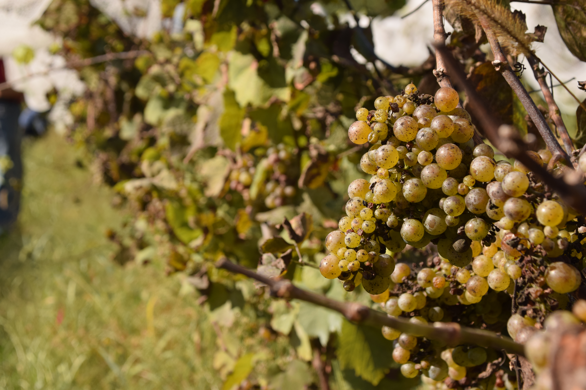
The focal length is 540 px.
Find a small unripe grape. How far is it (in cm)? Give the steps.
Location: (562, 277)
Edges: (545, 271), (579, 283)
Apparent span = sqrt((579 - 545)**2 + (283 - 271)**2) = 36 px
Actual span ~ 1.4 cm
Distance = focal length * actual span / apparent span = 540 * 1.4 / 36 = 21.0 cm
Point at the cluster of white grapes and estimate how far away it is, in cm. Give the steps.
Location: (265, 175)
Edges: (229, 178), (297, 172)
Apparent span = sqrt((297 - 229)**2 + (178 - 172)**2) = 68 px
Actual span ~ 6.6 cm
Distance = focal length * actual span / apparent span = 540 * 6.6 / 68 = 52.4 cm
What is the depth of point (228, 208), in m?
0.62
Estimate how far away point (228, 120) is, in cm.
49.9
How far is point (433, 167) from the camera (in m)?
0.22
